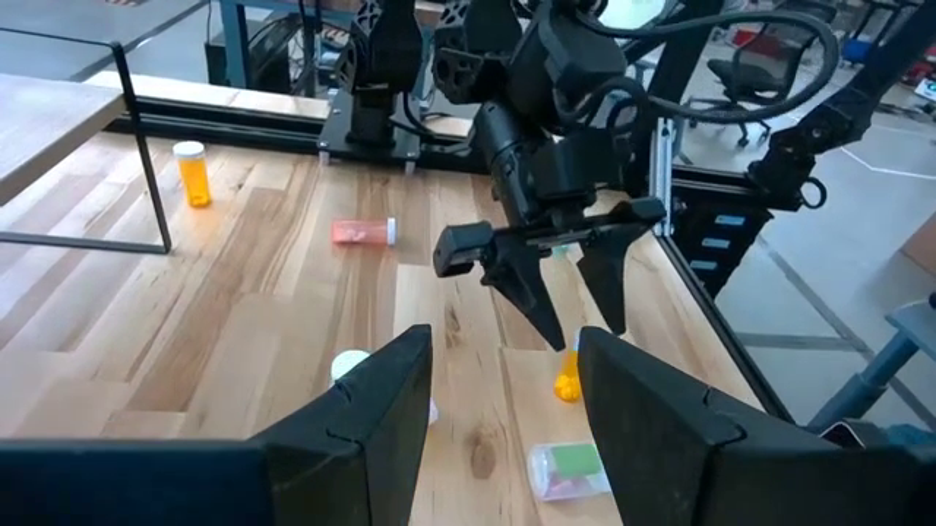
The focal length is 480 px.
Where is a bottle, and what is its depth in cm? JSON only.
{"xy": [186, 151], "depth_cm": 45.4}
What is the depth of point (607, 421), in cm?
9.0
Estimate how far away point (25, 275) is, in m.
0.38
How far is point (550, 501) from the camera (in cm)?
31.2
